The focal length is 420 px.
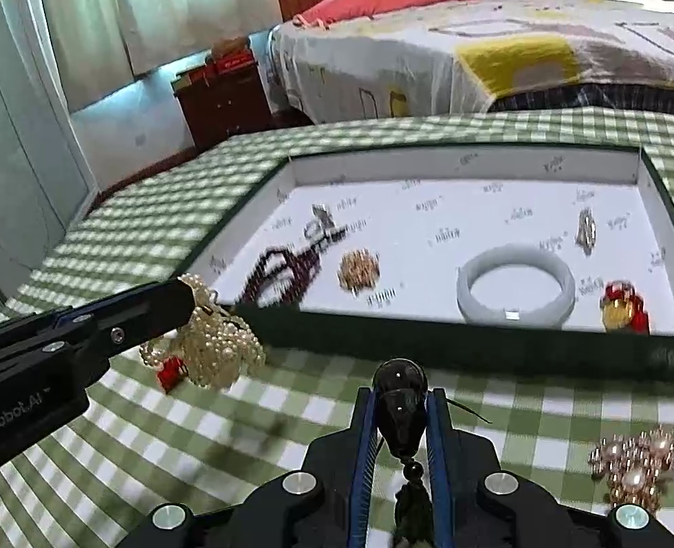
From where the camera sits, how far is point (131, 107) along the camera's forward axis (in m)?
2.22

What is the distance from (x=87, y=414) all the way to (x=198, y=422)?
106 millimetres

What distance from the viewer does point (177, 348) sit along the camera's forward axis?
16.2 cm

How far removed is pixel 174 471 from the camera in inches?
7.87

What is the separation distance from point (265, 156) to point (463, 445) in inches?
19.99

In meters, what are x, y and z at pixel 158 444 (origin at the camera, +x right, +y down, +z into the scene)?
(-0.107, 0.095, 0.217)

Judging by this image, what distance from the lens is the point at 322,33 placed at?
1471mm

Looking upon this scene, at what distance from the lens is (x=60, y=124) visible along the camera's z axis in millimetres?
2061

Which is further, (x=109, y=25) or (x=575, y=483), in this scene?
(x=109, y=25)

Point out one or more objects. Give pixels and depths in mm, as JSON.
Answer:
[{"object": "dark bead pendant", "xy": [399, 405], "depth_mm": 112}, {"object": "pearl-and-gold brooch", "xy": [635, 462], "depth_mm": 124}]

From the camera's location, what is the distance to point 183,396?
0.795 ft

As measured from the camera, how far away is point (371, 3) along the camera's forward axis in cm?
182.1

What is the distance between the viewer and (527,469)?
5.94 inches

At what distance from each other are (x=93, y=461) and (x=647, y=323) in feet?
1.09

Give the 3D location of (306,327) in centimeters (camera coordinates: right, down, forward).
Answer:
(-1.7, 2.8, 22.5)

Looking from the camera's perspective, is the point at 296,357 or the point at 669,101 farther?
the point at 669,101

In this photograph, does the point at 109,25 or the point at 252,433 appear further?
the point at 109,25

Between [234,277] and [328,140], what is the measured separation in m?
0.27
